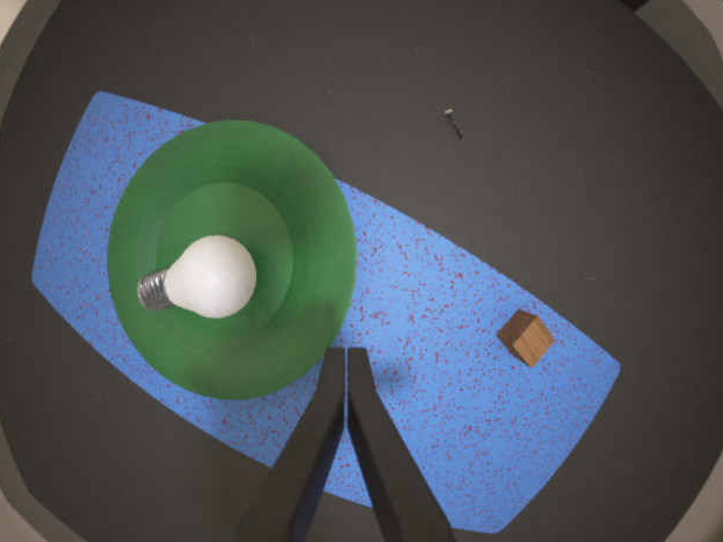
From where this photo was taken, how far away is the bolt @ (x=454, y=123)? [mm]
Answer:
Roughly 190 mm from the viewpoint.
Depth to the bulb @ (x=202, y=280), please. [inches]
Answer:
Close to 5.6 in.
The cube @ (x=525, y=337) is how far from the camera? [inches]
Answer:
Maybe 6.9 in.
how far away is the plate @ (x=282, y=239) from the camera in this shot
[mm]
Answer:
191 mm or so.
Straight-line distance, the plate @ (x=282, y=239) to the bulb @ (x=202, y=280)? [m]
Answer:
Roughly 0.064 m.
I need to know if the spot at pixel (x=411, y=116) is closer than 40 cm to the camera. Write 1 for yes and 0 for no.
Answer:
1
